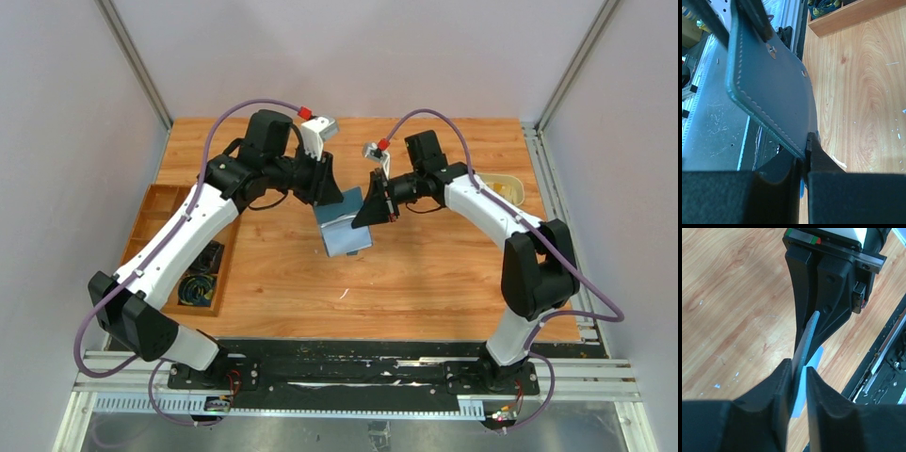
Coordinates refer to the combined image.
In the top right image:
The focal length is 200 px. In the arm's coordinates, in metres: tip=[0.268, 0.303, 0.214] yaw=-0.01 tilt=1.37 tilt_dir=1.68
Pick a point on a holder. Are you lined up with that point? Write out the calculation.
Holder: at (768, 84)
Going straight down, the gripper lands at: (878, 175)
Error right in the image ≈ 0.026 m (measured parallel to the ground, though from here the point appears left of the landing spot)
Error up in the image ≈ -0.003 m
Image right, in the arm's axes = (cos(yaw), sin(yaw)) = (cos(-0.01), sin(-0.01)) = (1.000, -0.010)
Image up, in the arm's axes = (-sin(yaw), cos(yaw)) = (0.010, 1.000)
Move = error right × image right + error up × image up = 0.026 × (1.000, -0.010) + (-0.003) × (0.010, 1.000) = (0.026, -0.003) m
Target = tip + move = (0.268, 0.303) + (0.026, -0.003) = (0.294, 0.300) m
Distance to move = √(0.026² + (-0.003)²) = 0.026 m
Lined up (within 0.02 m)? 0.026 ≥ 0.02, so no
